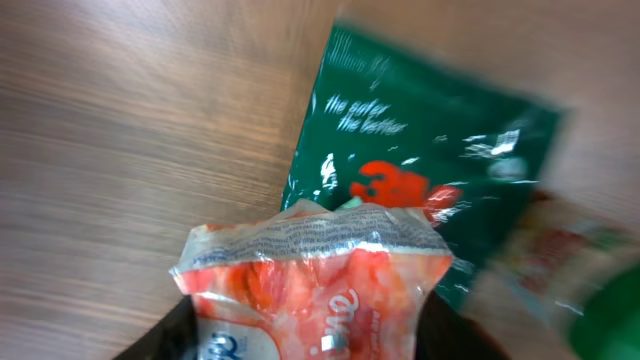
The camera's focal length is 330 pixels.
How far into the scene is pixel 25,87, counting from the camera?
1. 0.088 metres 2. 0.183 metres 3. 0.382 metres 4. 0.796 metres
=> 2
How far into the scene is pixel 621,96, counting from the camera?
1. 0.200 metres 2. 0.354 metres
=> 1
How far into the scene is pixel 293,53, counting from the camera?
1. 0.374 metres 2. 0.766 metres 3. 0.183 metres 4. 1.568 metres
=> 3
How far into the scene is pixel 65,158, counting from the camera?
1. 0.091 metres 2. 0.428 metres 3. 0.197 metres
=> 3
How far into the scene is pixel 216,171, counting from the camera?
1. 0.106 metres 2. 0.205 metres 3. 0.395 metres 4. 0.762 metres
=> 2
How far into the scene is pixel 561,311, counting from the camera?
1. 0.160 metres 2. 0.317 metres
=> 1
